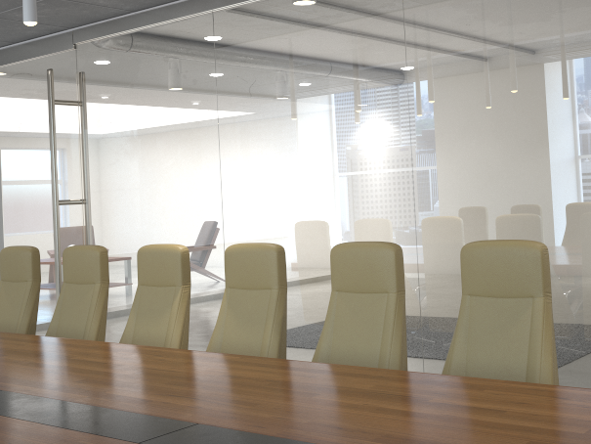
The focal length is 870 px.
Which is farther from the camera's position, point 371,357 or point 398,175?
point 398,175

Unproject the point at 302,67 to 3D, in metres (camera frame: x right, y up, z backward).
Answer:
(0.06, 1.25, -6.99)

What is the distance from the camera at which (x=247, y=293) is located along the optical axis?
5042 mm

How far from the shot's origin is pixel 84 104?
29.1ft

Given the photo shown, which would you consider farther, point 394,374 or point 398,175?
point 398,175

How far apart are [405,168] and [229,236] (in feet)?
6.35

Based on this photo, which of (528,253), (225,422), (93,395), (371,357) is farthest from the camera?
(371,357)

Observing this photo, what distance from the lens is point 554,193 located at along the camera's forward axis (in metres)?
5.65

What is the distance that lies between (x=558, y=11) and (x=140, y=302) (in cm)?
331

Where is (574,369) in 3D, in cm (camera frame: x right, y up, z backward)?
(182, -96, -564)

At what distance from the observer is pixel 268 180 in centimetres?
730

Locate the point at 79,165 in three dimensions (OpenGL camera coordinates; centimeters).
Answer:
(-220, 58, -897)

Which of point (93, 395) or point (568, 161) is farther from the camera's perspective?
point (568, 161)

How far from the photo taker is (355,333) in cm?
448

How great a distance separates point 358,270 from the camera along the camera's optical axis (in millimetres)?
4508

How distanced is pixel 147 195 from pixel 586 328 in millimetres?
4384

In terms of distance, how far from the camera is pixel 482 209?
6.00m

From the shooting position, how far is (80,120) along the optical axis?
8927mm

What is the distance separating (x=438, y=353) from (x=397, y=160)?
4.72 ft

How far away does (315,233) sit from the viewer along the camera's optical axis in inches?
275

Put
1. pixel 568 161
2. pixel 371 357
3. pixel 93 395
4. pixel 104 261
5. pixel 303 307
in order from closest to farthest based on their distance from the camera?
pixel 93 395 → pixel 371 357 → pixel 568 161 → pixel 104 261 → pixel 303 307

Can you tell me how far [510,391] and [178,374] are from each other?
151 cm

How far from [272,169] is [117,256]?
7.25ft
